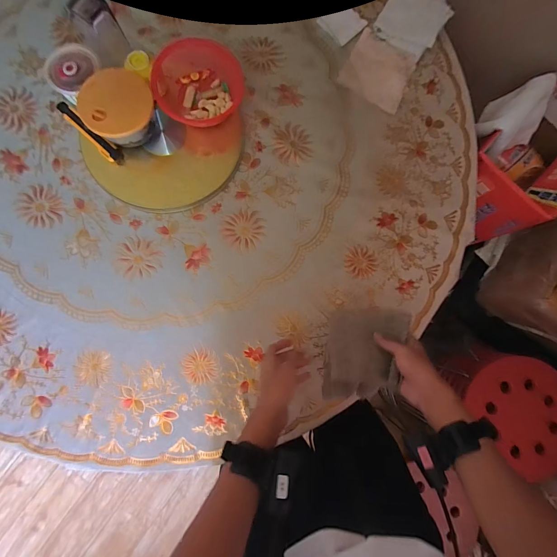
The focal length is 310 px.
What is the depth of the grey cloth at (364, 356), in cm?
51.3
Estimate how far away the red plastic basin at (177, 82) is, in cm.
62.8
